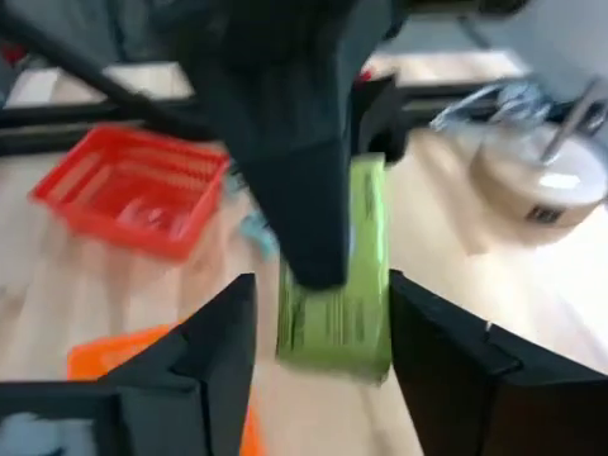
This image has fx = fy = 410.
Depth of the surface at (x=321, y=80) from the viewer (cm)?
9.9 centimeters
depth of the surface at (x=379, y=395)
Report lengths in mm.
326 millimeters
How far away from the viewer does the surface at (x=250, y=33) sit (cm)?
9.9 centimeters
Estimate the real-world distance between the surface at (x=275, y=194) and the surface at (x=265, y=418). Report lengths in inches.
10.1 inches
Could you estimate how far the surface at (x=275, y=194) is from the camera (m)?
0.103 meters
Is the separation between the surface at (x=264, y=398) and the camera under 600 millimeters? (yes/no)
yes
